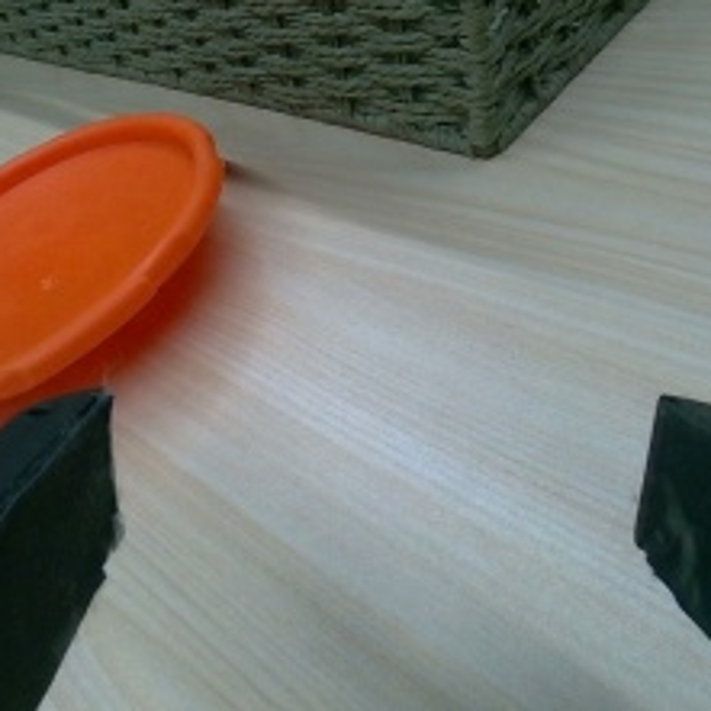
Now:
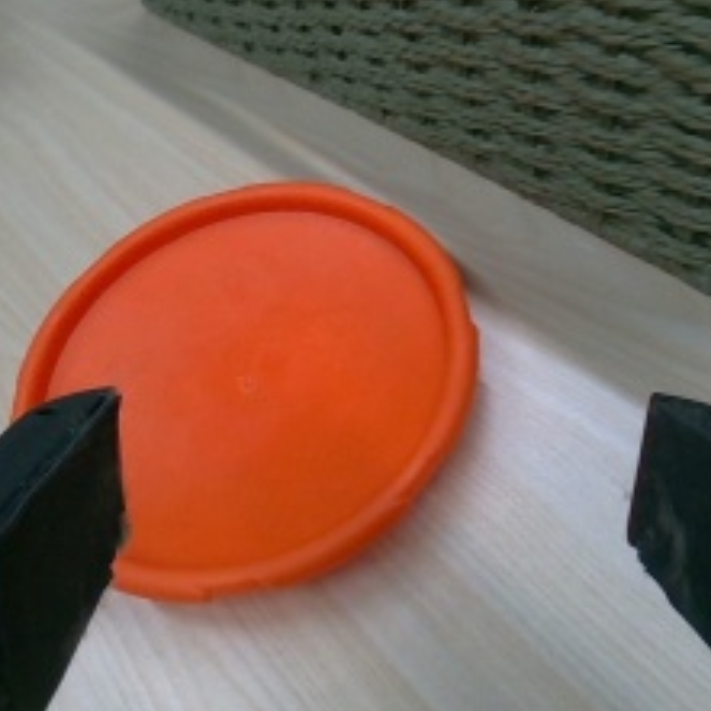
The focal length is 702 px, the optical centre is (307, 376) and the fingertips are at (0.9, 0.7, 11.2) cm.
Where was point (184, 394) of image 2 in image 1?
out of view
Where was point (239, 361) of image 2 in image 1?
[44, 269]
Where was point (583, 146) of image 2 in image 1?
[316, 38]
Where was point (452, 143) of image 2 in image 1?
[230, 81]
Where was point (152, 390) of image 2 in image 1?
out of view
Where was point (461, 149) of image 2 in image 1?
[238, 84]
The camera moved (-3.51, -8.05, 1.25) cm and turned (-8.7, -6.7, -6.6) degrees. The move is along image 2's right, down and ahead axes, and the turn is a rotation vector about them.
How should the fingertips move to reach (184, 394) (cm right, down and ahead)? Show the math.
In image 1: out of view, so can't triangulate
Estimated depth ≈ 23.6 cm
Right of the camera = (x − centre x) × depth / focal length = (184 − 307) × 23.6 / 702 = -4.1 cm
Down from the camera = (y − centre y) × depth / focal length = (394 − 376) × 23.6 / 702 = 0.6 cm
Offset = (right, down, depth) − fingertips = (-4.1, 0.6, 23.6) − (0.9, 0.7, 11.2) = (-5.0, -0.1, 12.4) cm
Between the fingers? no
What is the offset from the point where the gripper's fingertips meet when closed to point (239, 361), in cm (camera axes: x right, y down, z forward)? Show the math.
In image 1: (44, 269)
Lens distortion: small
Corrected for the turn = (44, 269) rotated by (8.7, 6.7, 6.6) degrees = (146, 137)
Disparity in y = 137 − 361 = -224 px
Pixels from centre = 137 − 376 = -239 px
Depth = (focal length × move down − pixels from centre × move ahead) / disparity = (702 × (-8.05) − (-239) × 1.25) / (-224) = (-5651.1 − (-298.75)) / (-224) = -5352.35 / (-224) = 23.9 cm
Right of the camera = (x − centre x) × depth / focal length = (239 − 307) × 23.9 / 702 = -2.3 cm
Down from the camera = (y − centre y) × depth / focal length = (361 − 376) × 23.9 / 702 = -0.5 cm
Offset = (right, down, depth) − fingertips = (-2.3, -0.5, 23.9) − (0.9, 0.7, 11.2) = (-3.2, -1.2, 12.7) cm
Between the fingers? no
